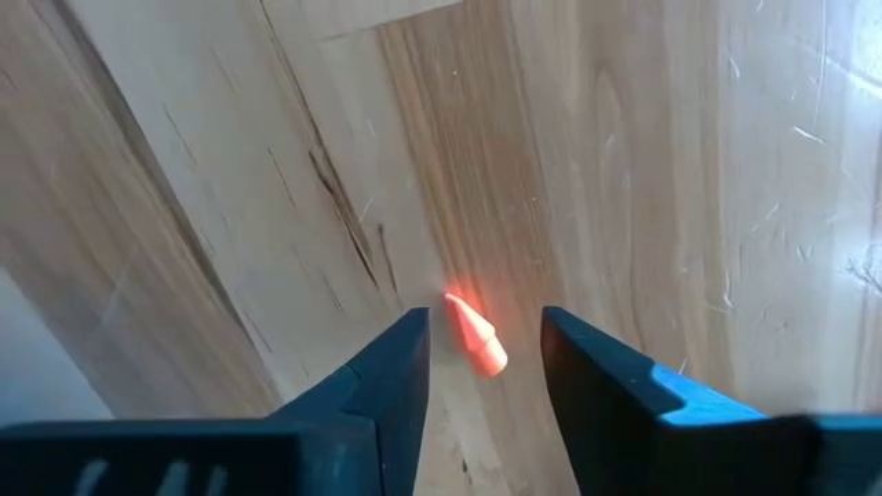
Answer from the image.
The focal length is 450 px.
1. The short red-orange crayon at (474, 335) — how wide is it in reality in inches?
0.4 inches
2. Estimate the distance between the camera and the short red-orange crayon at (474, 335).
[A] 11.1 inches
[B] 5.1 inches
B
